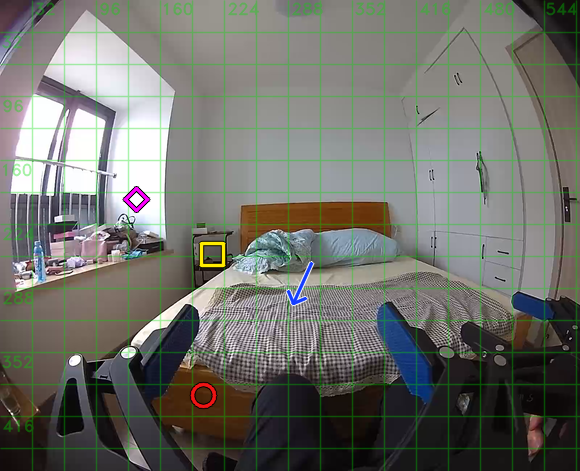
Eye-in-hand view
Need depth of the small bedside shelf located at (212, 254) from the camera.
2.30 m.

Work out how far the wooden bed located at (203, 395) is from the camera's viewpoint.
0.53 m.

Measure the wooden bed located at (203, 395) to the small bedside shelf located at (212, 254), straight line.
1.88 m.

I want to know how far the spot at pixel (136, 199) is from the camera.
1.86 m.

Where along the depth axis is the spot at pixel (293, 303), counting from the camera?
1.01 m.

